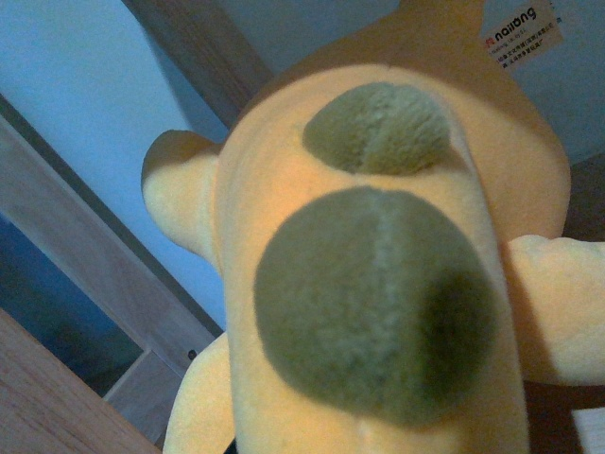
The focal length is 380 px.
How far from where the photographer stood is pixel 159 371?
0.409 metres

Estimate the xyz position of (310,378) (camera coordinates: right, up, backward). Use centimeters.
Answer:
(0.1, -2.6, -6.6)

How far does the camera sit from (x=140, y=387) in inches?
15.23

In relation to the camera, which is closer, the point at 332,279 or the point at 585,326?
the point at 332,279

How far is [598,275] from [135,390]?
407 millimetres

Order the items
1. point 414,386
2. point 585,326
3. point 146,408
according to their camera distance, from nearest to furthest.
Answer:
point 414,386 < point 585,326 < point 146,408

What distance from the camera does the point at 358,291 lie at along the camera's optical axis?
0.211ft

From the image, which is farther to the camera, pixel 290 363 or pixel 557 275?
pixel 557 275

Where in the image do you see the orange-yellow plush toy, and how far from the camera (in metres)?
(378, 285), 0.064 metres

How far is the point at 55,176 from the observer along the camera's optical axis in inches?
16.66

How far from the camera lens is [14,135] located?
1.356 ft

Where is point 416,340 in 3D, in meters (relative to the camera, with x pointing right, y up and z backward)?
(0.019, -0.018, -0.063)

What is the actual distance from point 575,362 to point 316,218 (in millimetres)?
82

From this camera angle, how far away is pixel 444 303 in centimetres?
6.7

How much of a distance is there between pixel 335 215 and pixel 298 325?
2.2 cm

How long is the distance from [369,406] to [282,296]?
24mm

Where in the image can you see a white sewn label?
(522, 36)

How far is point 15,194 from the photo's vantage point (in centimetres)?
39.4

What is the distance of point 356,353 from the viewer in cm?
6.2
